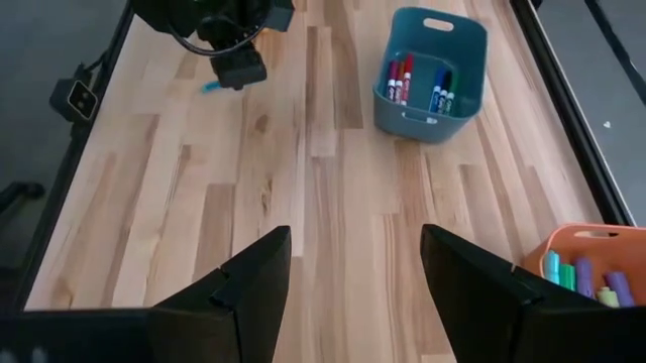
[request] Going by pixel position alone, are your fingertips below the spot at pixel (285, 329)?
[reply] No.
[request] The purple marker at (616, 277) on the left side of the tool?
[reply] No.
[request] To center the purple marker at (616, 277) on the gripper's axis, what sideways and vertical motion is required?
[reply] Right: 331 millimetres, down: 188 millimetres.
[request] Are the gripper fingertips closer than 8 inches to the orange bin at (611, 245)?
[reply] No.
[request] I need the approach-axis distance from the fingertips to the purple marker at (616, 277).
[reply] 226 millimetres.
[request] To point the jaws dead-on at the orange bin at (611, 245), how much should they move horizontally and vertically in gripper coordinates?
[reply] Right: 316 millimetres, down: 146 millimetres.
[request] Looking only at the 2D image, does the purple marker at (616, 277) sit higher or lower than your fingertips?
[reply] Lower.
